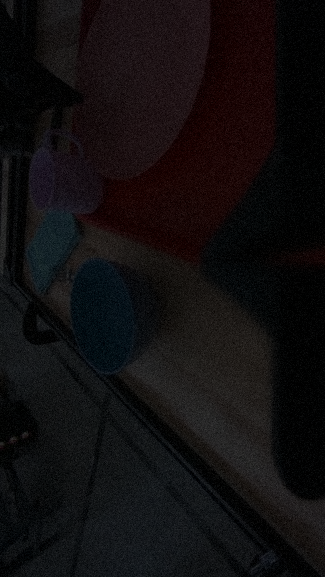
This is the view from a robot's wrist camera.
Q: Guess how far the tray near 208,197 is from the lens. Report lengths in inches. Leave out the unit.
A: 13.0
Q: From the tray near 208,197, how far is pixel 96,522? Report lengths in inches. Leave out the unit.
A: 125.0
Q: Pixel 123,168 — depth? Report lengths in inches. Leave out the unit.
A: 15.8
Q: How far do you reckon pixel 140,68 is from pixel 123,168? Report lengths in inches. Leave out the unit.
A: 5.2
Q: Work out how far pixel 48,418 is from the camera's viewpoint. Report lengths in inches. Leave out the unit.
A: 125.1
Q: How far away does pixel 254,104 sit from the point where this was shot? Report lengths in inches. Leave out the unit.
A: 11.1
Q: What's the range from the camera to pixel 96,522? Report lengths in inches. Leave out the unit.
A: 100.1
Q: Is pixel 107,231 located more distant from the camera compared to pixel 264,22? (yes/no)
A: Yes
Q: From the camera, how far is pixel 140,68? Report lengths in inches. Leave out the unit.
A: 15.1
